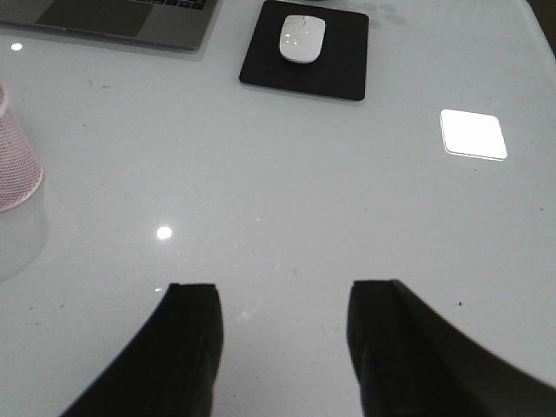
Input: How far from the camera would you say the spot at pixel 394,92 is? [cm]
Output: 55.9 cm
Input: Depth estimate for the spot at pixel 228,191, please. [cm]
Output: 44.3 cm
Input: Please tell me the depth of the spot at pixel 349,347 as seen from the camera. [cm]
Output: 10.8 cm
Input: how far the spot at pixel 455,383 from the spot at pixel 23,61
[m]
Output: 0.615 m
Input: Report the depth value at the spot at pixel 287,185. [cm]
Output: 45.3 cm
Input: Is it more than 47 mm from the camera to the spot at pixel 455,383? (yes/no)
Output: Yes
